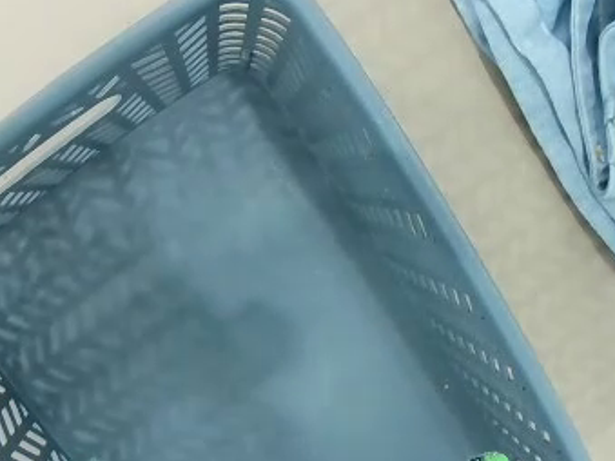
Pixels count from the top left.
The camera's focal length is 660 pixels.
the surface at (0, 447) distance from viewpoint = 27.5 cm
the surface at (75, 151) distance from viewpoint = 27.6 cm
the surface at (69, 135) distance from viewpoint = 23.9 cm
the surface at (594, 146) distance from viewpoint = 32.4 cm
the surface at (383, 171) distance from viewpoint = 22.8 cm
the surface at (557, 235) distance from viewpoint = 35.4 cm
